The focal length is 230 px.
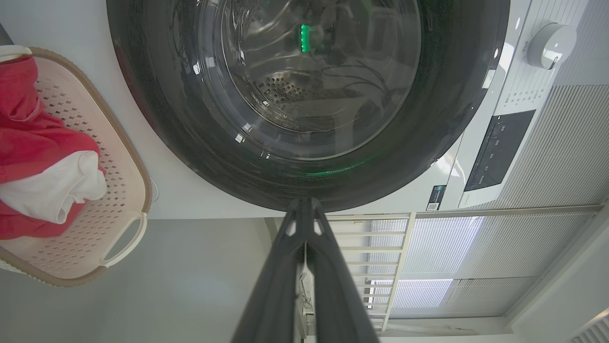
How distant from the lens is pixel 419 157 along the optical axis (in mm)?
362

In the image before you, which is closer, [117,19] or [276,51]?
[117,19]

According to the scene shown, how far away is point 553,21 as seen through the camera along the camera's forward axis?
29.9cm

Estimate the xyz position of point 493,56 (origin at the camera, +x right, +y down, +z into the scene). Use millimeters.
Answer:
(227, -155, 270)

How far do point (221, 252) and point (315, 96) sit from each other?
89.0 centimetres

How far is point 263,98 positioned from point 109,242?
0.361 metres

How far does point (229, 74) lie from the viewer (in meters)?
0.368

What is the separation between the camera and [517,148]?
1.362 feet

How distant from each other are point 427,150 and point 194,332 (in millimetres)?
944

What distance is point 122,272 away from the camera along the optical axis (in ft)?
1.775

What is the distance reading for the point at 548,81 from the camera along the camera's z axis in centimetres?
34.7

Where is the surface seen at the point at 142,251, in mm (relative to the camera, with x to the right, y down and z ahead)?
(-442, 183, 607)

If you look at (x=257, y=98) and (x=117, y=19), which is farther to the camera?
(x=257, y=98)

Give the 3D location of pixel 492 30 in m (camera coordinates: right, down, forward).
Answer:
(0.215, -0.177, 0.255)

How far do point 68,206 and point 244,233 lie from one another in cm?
104.8

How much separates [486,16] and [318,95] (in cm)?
23.5

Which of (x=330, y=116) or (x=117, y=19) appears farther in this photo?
(x=330, y=116)

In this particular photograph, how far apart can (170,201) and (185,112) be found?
253mm

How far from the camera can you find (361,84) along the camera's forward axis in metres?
0.365

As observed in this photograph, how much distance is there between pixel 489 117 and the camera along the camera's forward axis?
1.235ft

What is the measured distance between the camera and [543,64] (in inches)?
12.66
